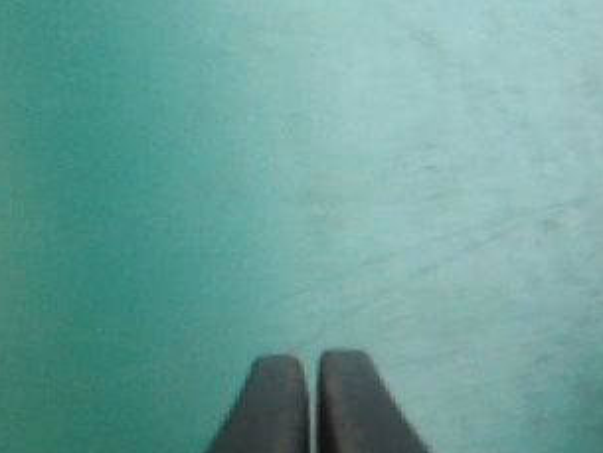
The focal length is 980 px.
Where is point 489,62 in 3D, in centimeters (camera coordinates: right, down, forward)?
(6.6, -5.8, 34.2)

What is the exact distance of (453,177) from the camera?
1.074ft

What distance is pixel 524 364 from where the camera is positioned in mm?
307

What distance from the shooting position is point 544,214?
323 mm

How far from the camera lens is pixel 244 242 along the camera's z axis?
1.050 ft

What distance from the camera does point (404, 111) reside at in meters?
0.336

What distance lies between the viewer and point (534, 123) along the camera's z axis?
335mm

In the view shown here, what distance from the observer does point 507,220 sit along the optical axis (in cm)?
32.3

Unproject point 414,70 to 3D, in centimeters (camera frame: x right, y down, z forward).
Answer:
(4.0, -5.5, 34.1)

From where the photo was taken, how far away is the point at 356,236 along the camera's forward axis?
0.320 metres

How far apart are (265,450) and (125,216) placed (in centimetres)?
23.8

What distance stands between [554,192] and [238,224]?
106 mm

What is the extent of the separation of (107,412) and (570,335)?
14.6 centimetres

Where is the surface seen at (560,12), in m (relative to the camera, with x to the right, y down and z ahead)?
(0.093, -0.077, 0.349)

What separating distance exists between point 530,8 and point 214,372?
17.1 cm

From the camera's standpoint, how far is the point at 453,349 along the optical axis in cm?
30.8
